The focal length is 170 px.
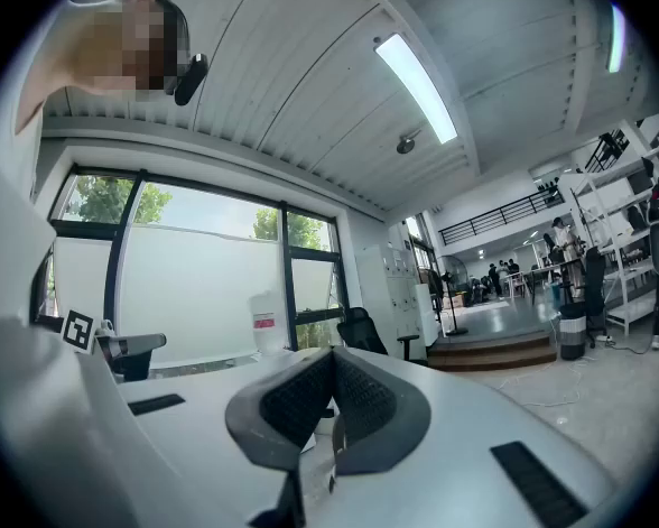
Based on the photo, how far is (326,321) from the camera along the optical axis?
2.236m

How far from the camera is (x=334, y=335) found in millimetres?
2267

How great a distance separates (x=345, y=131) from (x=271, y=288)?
6.244 ft

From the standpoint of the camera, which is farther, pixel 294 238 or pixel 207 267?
pixel 294 238

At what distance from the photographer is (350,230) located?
98.13 inches

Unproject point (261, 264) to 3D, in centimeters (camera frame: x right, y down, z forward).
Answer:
(-76.0, 0.1, 181.3)

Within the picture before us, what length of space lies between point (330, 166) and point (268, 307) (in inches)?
73.30

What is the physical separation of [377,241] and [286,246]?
167.4 cm

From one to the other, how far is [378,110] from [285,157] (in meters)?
1.150

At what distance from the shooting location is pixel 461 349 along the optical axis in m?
1.943

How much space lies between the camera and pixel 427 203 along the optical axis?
2.666m

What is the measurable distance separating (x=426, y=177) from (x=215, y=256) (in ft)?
10.261

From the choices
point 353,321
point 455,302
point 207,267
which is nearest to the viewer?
point 207,267

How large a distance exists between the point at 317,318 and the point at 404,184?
2464 millimetres

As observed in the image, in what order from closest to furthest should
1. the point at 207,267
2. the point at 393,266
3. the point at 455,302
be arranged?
the point at 207,267 → the point at 393,266 → the point at 455,302

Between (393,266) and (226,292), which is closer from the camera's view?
(226,292)

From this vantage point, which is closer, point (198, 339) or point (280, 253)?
point (198, 339)

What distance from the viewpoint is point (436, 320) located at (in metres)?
3.418

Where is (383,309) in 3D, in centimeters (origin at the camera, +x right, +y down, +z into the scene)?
(66.3, 56.4, 196.2)

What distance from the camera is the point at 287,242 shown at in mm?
2024

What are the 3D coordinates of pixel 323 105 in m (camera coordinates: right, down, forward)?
(-0.064, -1.464, 1.212)

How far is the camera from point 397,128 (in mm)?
1471

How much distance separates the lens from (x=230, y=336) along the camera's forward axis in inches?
55.55
